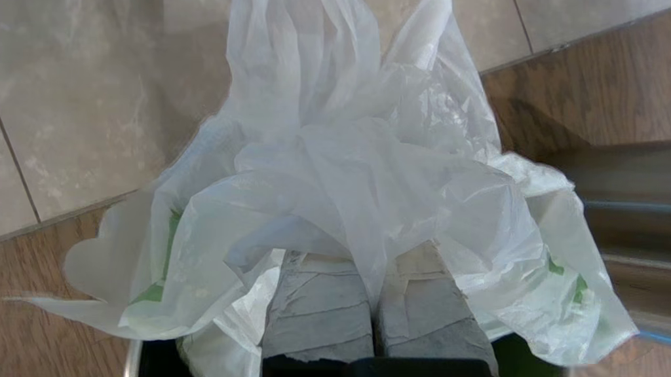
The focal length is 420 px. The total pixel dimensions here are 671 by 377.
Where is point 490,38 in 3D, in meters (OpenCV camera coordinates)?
(0.194, -0.189, 0.534)

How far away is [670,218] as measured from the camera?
15.43 inches

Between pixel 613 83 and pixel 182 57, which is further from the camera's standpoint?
pixel 613 83

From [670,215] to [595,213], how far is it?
0.243ft

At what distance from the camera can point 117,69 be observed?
41.7cm

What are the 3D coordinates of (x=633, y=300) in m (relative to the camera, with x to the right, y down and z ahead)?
(0.304, 0.114, 0.442)

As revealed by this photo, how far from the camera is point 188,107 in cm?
43.4

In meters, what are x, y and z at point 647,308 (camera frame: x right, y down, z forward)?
(0.312, 0.120, 0.434)

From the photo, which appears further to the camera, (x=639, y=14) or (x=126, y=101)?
(x=639, y=14)

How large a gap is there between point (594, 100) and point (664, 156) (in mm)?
183

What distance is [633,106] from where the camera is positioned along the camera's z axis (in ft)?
1.942

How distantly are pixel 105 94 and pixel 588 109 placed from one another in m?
0.592

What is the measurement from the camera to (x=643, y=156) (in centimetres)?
43.8

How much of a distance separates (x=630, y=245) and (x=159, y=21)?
530 millimetres

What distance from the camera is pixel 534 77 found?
0.551 meters

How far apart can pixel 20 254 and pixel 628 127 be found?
744mm

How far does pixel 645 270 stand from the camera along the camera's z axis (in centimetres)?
41.8

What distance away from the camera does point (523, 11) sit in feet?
1.799

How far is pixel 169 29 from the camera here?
43.2 cm

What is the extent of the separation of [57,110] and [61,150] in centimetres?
4.0
